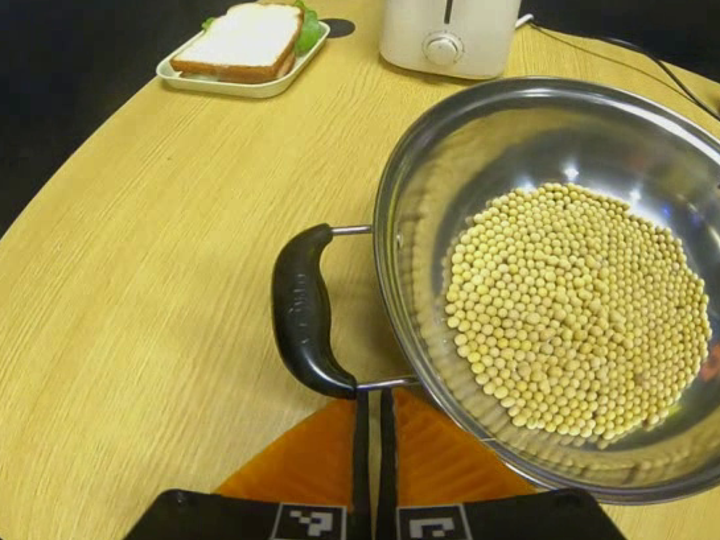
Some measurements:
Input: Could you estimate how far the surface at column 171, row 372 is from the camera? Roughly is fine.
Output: 190 millimetres
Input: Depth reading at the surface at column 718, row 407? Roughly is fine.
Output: 157 millimetres
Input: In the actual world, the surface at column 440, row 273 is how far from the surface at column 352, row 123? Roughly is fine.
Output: 159 millimetres
